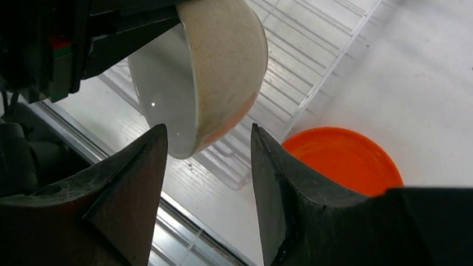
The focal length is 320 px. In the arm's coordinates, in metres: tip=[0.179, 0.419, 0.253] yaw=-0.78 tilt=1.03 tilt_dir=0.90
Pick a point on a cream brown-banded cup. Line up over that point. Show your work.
Cream brown-banded cup: at (198, 75)
Where the gripper would land: (214, 135)
Error right in the image: about -0.001 m
Error up in the image: about 0.025 m
Image right, in the arm's axes = (cos(yaw), sin(yaw)) = (cos(-0.78), sin(-0.78)) = (0.711, -0.703)
Image up, in the arm's axes = (-sin(yaw), cos(yaw)) = (0.703, 0.711)
Move = error right * image right + error up * image up = -0.001 * (0.711, -0.703) + 0.025 * (0.703, 0.711) = (0.017, 0.018) m
Target = tip + move = (0.179, 0.419) + (0.017, 0.018) = (0.196, 0.437) m
Distance to move = sqrt(0.017^2 + 0.018^2) = 0.025 m
Lined up before the move (within 0.02 m)? 0.025 >= 0.02, so no
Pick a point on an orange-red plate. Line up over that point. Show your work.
Orange-red plate: at (338, 153)
Where the gripper would land: (214, 135)
Error right in the image: about 0.093 m
Error up in the image: about -0.016 m
Image right, in the arm's axes = (cos(yaw), sin(yaw)) = (cos(-0.78), sin(-0.78)) = (0.711, -0.703)
Image up, in the arm's axes = (-sin(yaw), cos(yaw)) = (0.703, 0.711)
Move = error right * image right + error up * image up = 0.093 * (0.711, -0.703) + (-0.016) * (0.703, 0.711) = (0.055, -0.077) m
Target = tip + move = (0.179, 0.419) + (0.055, -0.077) = (0.234, 0.342) m
Distance to move = sqrt(0.055^2 + (-0.077)^2) = 0.095 m
Lined up before the move (within 0.02 m)? 0.095 >= 0.02, so no
